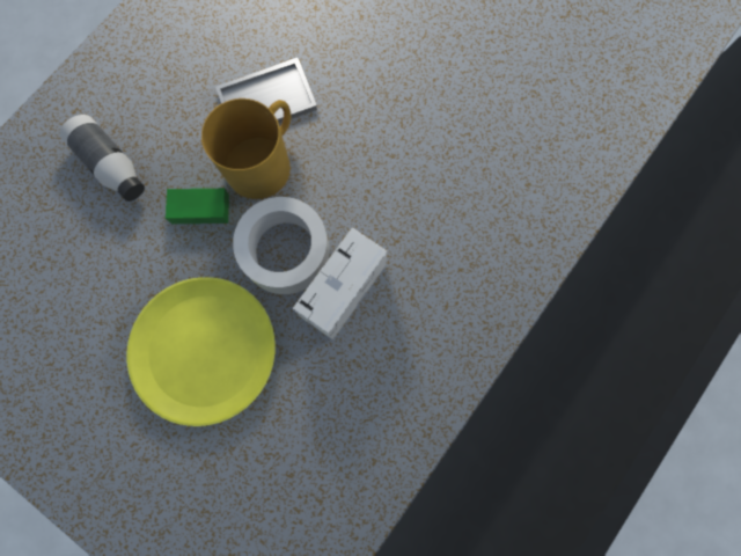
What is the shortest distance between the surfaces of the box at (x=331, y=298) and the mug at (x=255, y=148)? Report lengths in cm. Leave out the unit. 11.9
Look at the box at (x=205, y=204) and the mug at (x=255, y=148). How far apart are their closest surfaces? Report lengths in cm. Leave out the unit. 0.8
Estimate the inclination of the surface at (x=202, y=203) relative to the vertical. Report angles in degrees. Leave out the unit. 90
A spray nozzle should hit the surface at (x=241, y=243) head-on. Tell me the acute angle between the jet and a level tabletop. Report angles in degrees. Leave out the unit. 89
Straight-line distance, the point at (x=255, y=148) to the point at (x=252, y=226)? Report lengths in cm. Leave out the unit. 12.6
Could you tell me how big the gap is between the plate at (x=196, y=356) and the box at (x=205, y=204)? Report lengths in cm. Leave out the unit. 7.4
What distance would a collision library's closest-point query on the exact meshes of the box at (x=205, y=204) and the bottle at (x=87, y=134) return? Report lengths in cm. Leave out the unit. 3.1
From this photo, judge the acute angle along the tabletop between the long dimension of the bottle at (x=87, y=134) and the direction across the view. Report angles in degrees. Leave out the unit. 47
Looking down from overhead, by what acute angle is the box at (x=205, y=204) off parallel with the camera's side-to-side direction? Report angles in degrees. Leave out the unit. 1
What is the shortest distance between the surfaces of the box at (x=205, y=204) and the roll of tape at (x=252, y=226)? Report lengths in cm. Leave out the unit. 2.8
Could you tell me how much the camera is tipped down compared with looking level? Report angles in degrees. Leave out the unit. 78
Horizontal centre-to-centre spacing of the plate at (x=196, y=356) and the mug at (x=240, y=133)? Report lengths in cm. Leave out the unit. 24.4
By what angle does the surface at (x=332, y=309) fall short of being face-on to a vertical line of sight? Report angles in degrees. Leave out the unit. 0
